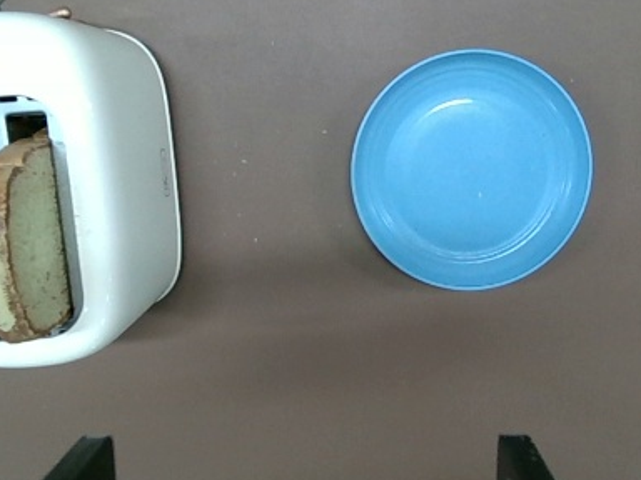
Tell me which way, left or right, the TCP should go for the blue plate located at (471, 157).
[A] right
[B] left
[A]

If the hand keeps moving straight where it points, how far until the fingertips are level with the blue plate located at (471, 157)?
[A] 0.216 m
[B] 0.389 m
[B]

